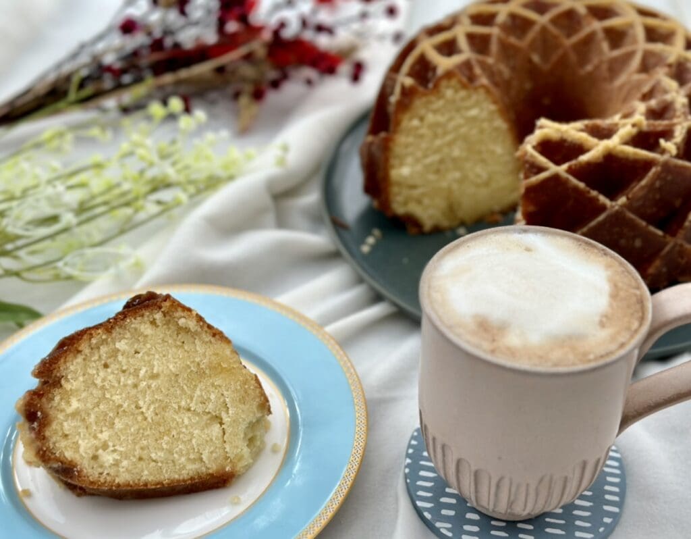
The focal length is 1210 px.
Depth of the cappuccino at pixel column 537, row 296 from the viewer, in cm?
around 42.7cm
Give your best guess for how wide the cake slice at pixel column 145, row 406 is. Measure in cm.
around 9.8cm
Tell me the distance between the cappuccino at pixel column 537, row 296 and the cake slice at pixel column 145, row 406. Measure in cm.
around 16.5cm
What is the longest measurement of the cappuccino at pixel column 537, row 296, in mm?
around 79mm
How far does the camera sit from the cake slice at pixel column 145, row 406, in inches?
around 19.1in
